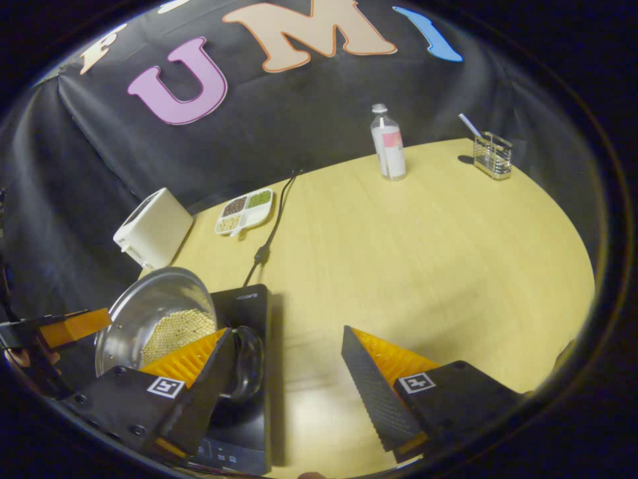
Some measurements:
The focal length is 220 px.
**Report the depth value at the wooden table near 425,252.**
Roughly 11.7 inches.

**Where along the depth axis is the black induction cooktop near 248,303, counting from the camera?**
Around 10.2 inches.

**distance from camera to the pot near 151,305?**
The camera is 10.6 inches from the pot near 151,305.

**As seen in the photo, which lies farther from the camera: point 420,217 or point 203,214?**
That would be point 203,214.

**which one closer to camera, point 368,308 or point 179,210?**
Looks like point 368,308.

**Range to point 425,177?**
16.4 inches, roughly.

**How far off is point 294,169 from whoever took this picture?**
Somewhere near 22.5 inches.

